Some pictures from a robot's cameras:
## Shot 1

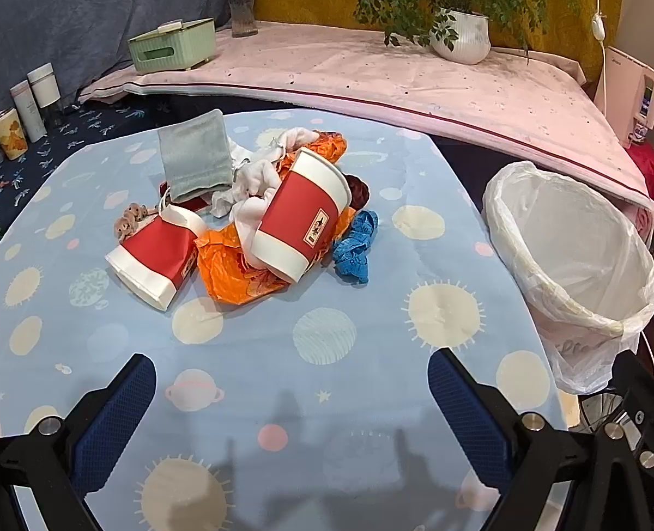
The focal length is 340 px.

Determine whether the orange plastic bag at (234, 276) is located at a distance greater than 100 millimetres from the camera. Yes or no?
yes
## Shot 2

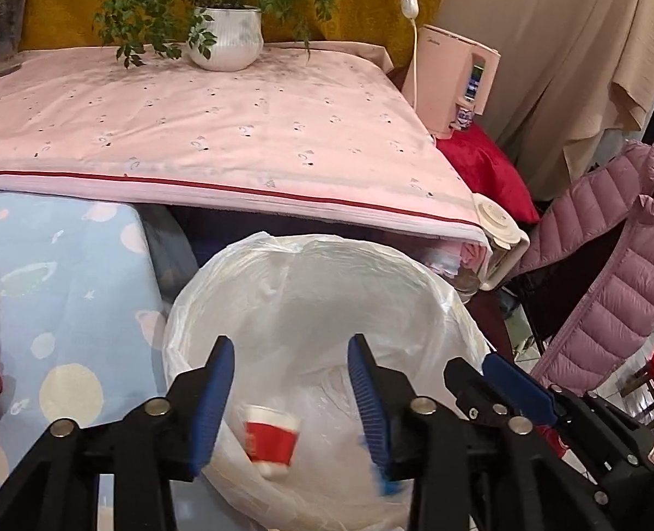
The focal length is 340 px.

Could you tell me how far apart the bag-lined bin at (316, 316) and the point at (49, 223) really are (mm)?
Just about 309 millimetres.
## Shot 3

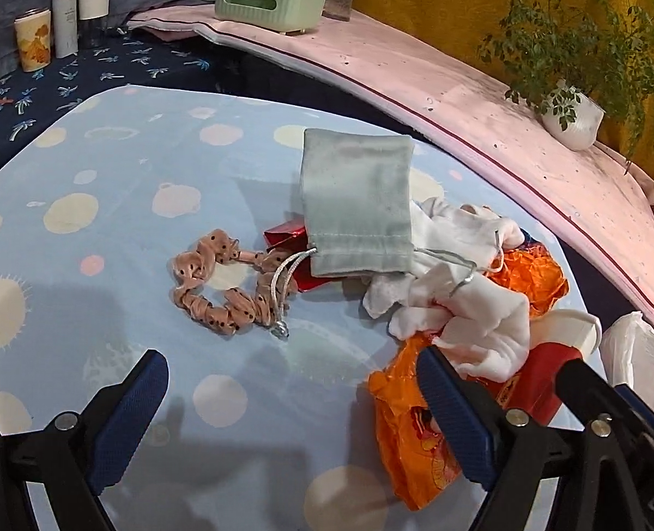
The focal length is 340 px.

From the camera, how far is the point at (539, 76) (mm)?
It's 514 millimetres away.
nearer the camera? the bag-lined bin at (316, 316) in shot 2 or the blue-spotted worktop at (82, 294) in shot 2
The closer one is the blue-spotted worktop.
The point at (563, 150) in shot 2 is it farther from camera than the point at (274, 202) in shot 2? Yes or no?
yes
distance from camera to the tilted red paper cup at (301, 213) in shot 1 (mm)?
236 millimetres or so.
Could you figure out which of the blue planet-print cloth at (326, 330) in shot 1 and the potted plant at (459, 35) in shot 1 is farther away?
The more distant is the potted plant.
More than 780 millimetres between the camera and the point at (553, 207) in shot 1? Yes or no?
no
